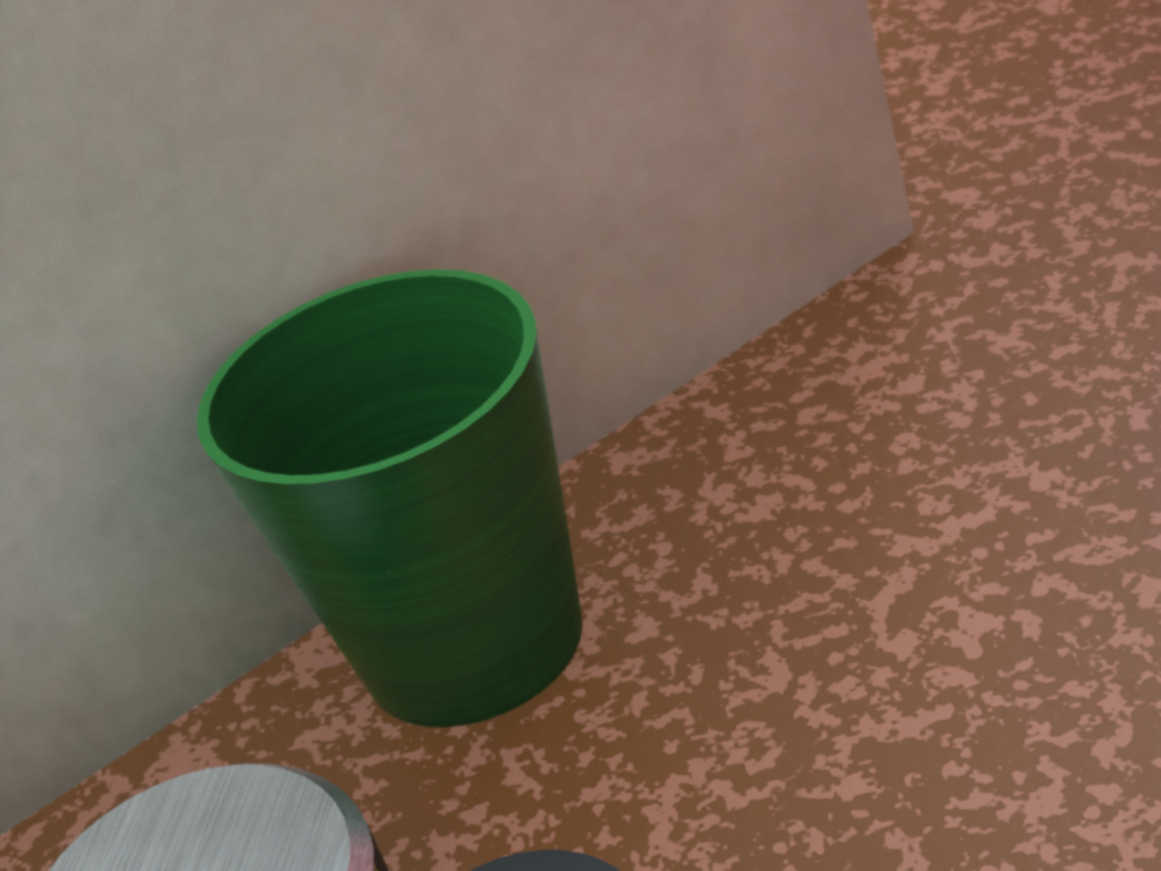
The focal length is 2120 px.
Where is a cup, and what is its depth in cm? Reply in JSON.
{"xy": [423, 525], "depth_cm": 49.1}
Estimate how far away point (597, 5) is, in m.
0.568
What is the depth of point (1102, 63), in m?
0.722
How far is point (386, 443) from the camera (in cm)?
56.4
